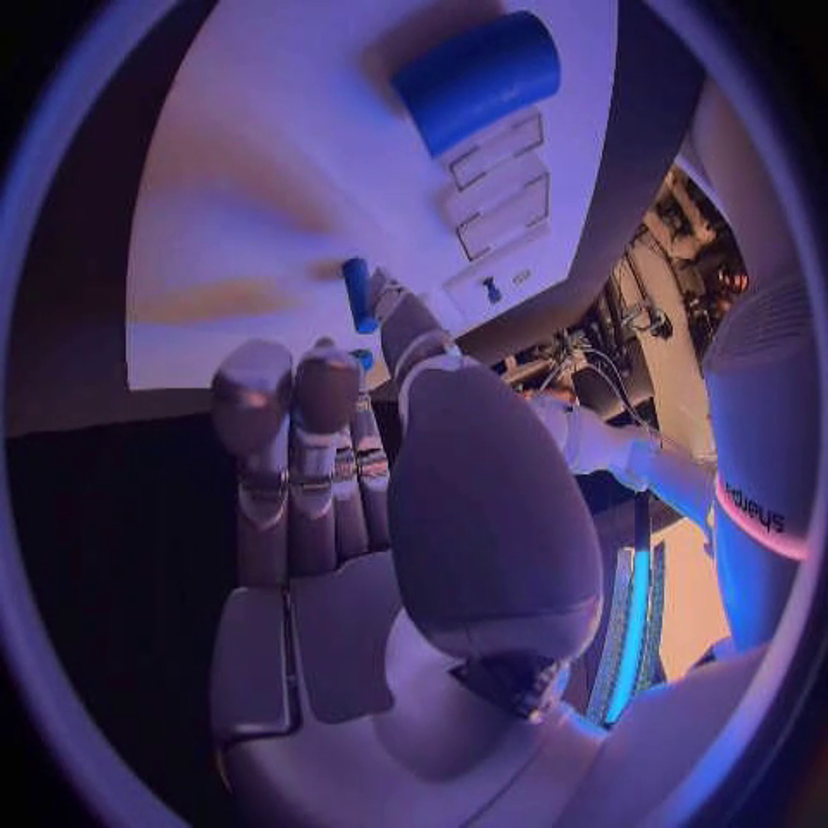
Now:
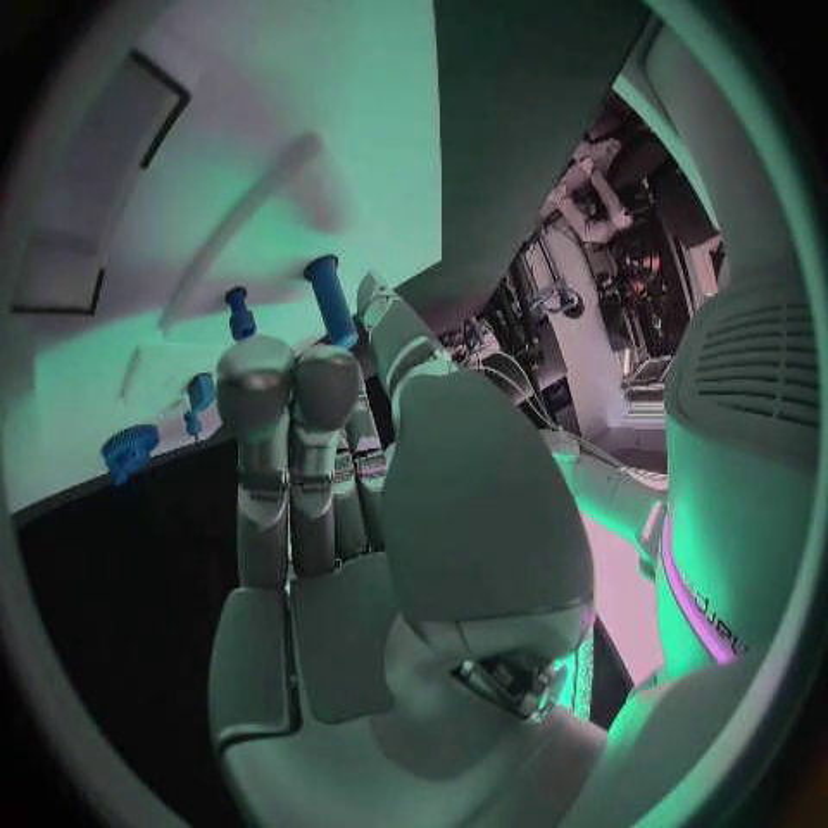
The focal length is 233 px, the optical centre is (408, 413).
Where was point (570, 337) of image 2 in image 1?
[658, 357]
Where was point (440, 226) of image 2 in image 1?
[572, 259]
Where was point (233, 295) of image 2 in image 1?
[489, 279]
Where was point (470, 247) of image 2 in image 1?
[583, 271]
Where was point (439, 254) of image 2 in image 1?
[566, 275]
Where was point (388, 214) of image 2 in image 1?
[554, 253]
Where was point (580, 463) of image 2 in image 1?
[659, 453]
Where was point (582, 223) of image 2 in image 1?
[668, 237]
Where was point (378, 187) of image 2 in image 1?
[555, 241]
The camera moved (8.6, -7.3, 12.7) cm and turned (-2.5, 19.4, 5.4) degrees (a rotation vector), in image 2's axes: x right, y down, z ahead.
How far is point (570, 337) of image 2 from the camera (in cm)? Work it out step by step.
In image 1: (658, 357)
Lens distortion: too large to triangulate
Depth: about 230.1 cm
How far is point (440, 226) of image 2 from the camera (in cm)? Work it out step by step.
In image 1: (572, 259)
Lens distortion: too large to triangulate
Depth: about 16.0 cm
